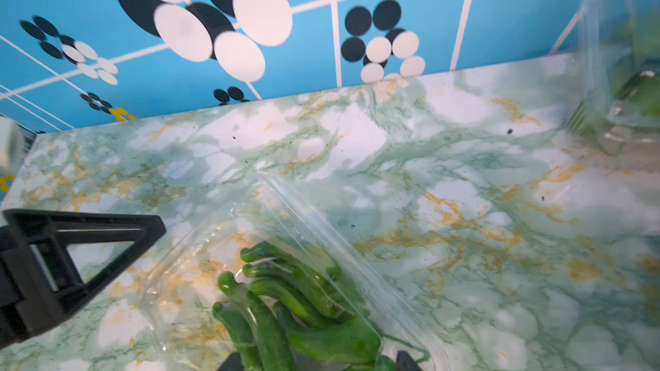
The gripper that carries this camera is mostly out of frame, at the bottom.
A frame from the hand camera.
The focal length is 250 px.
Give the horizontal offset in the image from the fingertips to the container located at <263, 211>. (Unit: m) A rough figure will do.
left by 0.05 meters

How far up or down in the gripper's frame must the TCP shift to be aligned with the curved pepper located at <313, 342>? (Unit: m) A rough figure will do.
down by 0.04 meters

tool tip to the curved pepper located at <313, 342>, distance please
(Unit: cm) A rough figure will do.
roughly 6 centimeters

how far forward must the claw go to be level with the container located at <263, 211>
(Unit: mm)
roughly 163 millimeters

